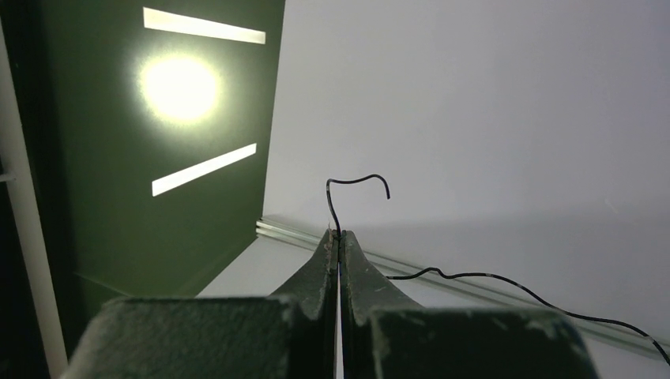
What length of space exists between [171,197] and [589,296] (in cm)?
120.6

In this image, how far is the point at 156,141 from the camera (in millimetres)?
1107

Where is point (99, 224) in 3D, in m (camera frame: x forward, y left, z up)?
(1.297, 0.924, -0.135)

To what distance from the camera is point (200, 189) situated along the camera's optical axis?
3.676ft

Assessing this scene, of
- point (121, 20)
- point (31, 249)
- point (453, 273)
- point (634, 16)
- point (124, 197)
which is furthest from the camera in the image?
point (31, 249)

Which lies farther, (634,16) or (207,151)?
(207,151)

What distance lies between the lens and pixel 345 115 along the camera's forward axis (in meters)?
0.712

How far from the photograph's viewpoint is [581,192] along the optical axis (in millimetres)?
636

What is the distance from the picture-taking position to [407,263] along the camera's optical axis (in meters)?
0.791

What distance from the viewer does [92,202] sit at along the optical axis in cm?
126.9

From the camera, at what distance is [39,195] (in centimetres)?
123.0

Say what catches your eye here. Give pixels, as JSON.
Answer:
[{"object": "thin black cable", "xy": [333, 212]}]

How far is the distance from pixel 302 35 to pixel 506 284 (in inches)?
26.71

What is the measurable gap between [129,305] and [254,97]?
0.989m

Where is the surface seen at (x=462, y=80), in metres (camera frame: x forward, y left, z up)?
(0.627, -0.225, 0.202)

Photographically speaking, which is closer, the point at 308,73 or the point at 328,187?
the point at 308,73

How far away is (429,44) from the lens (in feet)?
2.041

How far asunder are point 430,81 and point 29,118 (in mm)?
1313
